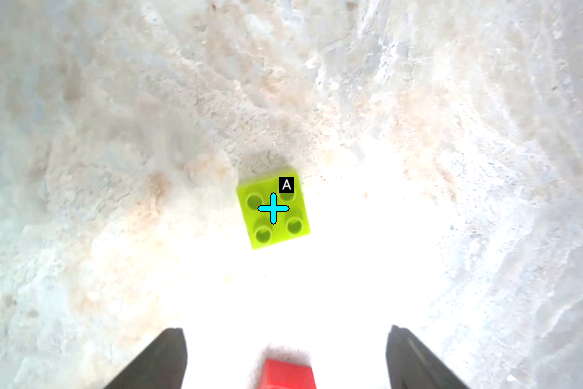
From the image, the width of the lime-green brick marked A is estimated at 3.2 cm.
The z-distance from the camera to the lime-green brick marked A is 13.6 cm.
